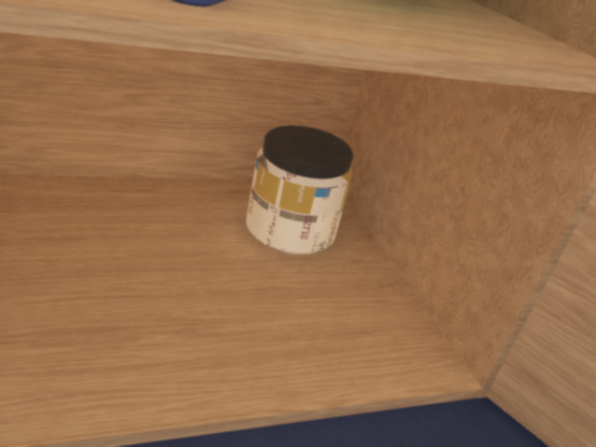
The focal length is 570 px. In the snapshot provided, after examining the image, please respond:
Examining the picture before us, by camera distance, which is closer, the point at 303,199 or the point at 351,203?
the point at 303,199

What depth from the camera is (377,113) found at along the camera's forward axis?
22.88 inches

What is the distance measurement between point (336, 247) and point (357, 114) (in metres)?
0.160

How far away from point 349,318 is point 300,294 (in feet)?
0.153

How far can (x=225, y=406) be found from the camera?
371 mm

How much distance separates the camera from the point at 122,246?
49.2 cm

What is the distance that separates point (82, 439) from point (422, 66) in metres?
0.277

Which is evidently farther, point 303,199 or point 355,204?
point 355,204

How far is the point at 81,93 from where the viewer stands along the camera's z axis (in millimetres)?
532

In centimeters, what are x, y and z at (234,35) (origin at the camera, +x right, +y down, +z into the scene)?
(-2.5, -7.5, 22.8)

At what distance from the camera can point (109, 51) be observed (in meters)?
0.519

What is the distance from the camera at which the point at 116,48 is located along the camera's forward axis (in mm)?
519

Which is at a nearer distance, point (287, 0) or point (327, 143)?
point (287, 0)

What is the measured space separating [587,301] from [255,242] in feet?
0.935

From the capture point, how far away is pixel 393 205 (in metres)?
0.552

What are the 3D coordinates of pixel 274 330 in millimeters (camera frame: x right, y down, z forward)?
(-18, 82, 441)

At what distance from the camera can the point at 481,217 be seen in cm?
43.1
